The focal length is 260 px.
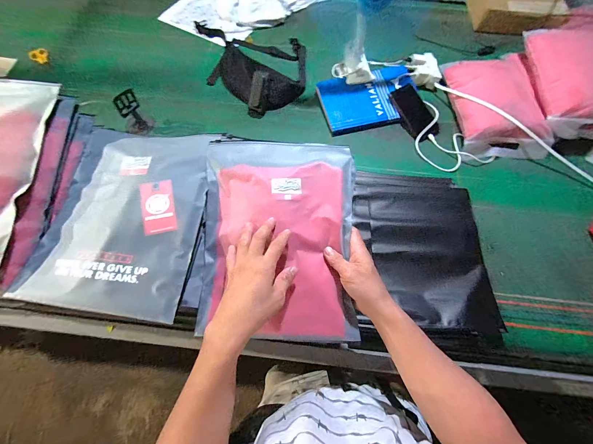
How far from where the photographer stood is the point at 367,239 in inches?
24.41

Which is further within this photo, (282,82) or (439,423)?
(282,82)

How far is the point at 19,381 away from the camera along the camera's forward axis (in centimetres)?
131.7

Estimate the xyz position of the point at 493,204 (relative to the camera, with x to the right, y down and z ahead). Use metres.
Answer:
(0.522, -0.047, 0.685)

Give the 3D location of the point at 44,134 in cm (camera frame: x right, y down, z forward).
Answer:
(-41.9, -14.6, 43.1)

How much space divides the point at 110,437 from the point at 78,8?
1.843 metres

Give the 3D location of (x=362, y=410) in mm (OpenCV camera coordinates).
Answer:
(102, 292, 400)

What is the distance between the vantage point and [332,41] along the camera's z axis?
863 mm

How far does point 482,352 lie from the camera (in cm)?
52.8

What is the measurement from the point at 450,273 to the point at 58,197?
31.15 inches

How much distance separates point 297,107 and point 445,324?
2.231 feet

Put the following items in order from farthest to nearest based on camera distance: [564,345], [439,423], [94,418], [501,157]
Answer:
[94,418], [501,157], [564,345], [439,423]

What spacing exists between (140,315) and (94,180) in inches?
9.89

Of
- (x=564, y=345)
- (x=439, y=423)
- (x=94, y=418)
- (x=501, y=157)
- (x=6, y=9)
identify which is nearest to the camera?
(x=439, y=423)

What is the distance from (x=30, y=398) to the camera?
134.4cm

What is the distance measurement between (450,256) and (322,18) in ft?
2.828

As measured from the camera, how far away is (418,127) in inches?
28.73

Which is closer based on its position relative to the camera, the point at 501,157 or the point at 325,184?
the point at 325,184

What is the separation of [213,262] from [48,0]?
1237 mm

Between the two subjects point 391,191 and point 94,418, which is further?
point 94,418

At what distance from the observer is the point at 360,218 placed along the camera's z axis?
636mm

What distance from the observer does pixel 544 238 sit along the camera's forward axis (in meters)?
0.640

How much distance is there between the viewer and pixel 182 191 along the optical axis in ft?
1.422
